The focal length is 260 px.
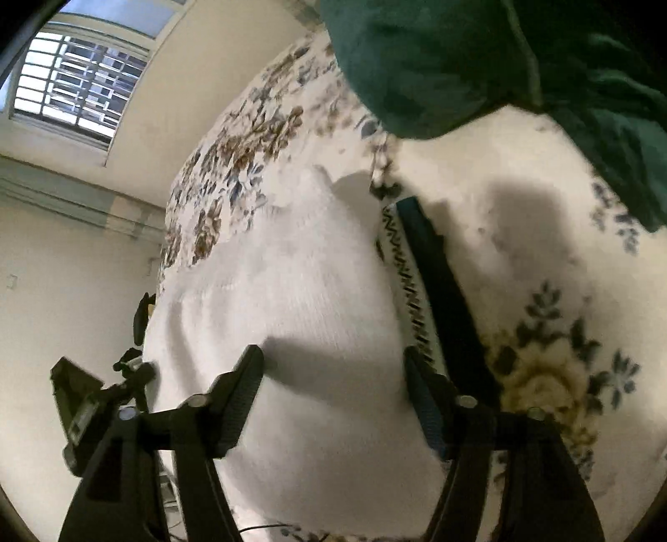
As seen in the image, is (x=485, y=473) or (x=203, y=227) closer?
(x=485, y=473)

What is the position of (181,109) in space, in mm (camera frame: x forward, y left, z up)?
(838, 699, 793)

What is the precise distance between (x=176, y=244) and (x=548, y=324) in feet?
3.086

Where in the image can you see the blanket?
(542,267)

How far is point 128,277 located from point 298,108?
175.9 cm

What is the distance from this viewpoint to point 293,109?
0.455 m

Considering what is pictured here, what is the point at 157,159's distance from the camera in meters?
1.061

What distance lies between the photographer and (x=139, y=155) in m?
0.999

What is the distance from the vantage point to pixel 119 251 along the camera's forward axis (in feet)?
4.610

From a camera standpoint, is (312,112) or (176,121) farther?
(176,121)

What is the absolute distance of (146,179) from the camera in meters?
1.168

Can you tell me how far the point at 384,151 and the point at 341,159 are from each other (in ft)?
0.225

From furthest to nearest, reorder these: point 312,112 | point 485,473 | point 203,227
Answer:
point 203,227, point 312,112, point 485,473

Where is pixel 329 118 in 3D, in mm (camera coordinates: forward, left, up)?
(376, 2, 276)

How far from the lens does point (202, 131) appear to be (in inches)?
38.73

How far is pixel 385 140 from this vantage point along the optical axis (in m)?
0.306

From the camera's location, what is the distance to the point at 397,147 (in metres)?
0.301

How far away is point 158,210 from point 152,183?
0.246 metres
